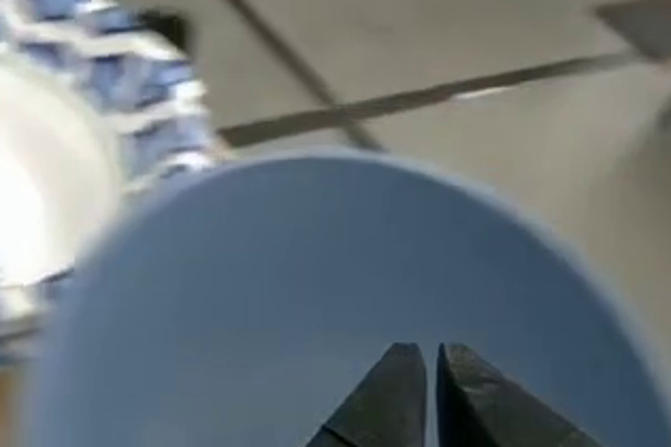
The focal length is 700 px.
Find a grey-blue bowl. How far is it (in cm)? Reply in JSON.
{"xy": [303, 258], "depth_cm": 19.2}
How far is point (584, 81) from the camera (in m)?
2.623
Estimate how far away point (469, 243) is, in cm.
19.4
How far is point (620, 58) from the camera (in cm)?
288.0
